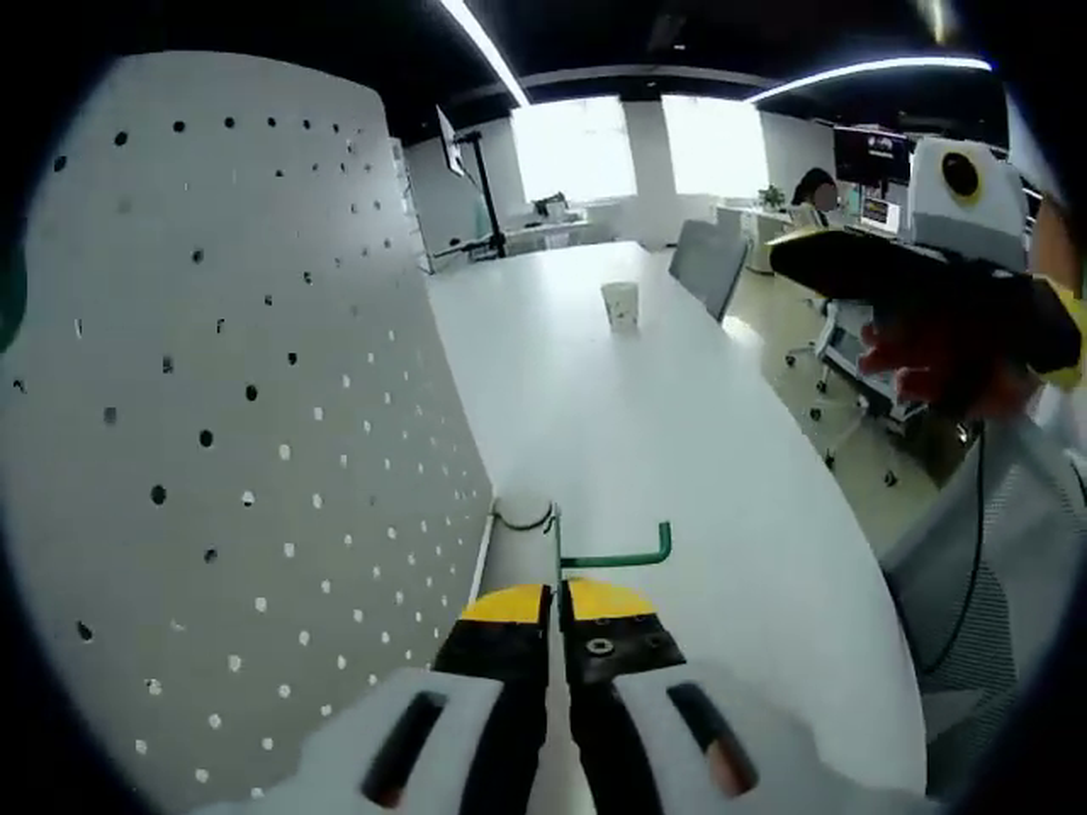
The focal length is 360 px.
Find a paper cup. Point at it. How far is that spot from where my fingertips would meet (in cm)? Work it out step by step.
Where the fingertips would meet: at (542, 553), depth ≈ 12.4 cm
Paper cup: at (620, 296), depth ≈ 62.1 cm
Forward = object depth − fingertip depth = 62.1 − 12.4 = 49.7 cm
Right of the fingertips ≈ 13.3 cm
Down from the fingertips ≈ -26.6 cm
Straight-line distance = √(forward² + right² + down²) = √(49.7² + 13.3² + (-26.6)²) = 57.9 cm
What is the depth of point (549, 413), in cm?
47.3
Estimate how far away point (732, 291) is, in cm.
62.0
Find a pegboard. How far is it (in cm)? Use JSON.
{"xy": [247, 493], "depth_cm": 8.6}
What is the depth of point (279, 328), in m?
0.106
